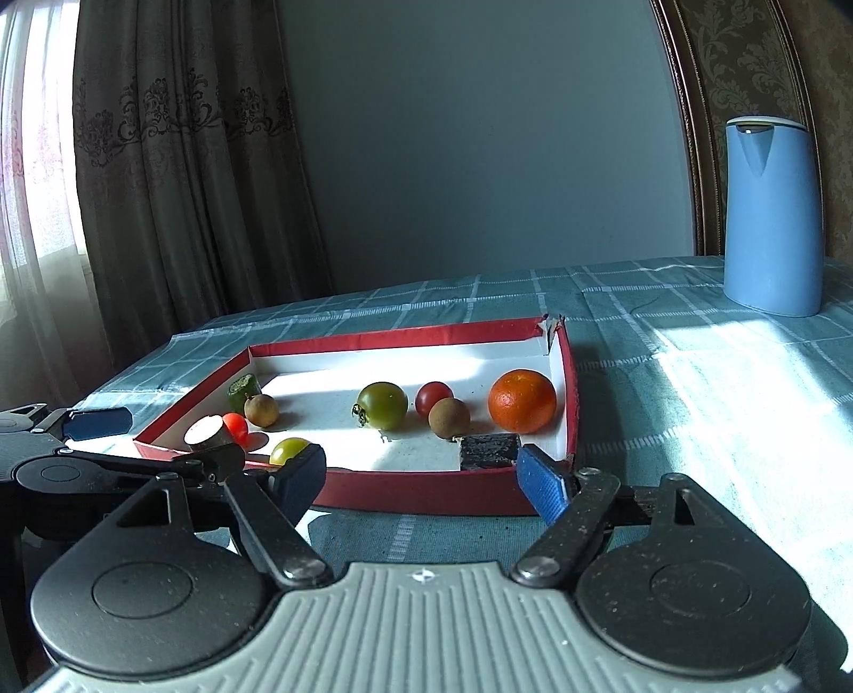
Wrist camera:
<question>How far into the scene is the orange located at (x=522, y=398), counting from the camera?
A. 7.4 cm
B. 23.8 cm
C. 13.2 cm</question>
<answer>B. 23.8 cm</answer>
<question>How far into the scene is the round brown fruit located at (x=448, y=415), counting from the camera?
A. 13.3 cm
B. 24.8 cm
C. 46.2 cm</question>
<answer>B. 24.8 cm</answer>
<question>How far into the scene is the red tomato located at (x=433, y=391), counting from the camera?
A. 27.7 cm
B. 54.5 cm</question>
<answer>A. 27.7 cm</answer>
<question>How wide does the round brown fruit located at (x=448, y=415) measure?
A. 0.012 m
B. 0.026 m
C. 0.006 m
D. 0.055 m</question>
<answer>B. 0.026 m</answer>
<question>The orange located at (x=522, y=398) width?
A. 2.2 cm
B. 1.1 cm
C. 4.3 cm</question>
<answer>C. 4.3 cm</answer>
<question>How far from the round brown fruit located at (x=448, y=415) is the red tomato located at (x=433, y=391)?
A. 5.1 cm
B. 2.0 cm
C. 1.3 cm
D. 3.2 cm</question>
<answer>D. 3.2 cm</answer>
